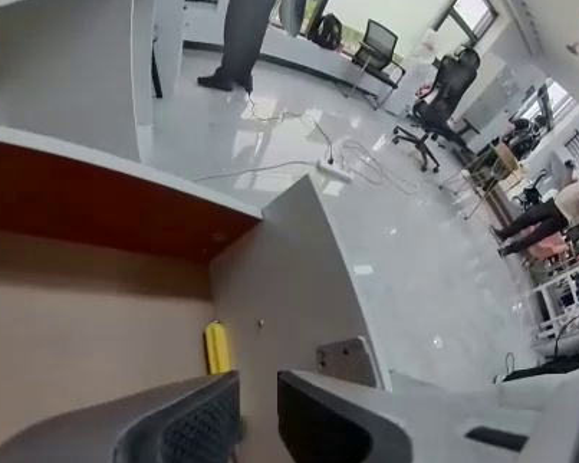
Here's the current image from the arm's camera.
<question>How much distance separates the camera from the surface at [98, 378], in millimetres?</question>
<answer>Around 104 millimetres</answer>
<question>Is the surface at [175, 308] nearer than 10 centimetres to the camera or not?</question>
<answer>Nope</answer>
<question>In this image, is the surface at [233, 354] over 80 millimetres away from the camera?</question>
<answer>Yep</answer>
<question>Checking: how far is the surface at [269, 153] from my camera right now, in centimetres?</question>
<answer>Around 123.5 centimetres</answer>
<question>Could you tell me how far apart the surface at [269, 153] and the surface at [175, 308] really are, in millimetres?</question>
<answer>Around 1175 millimetres</answer>
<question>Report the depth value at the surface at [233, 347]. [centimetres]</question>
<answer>Around 18.2 centimetres</answer>
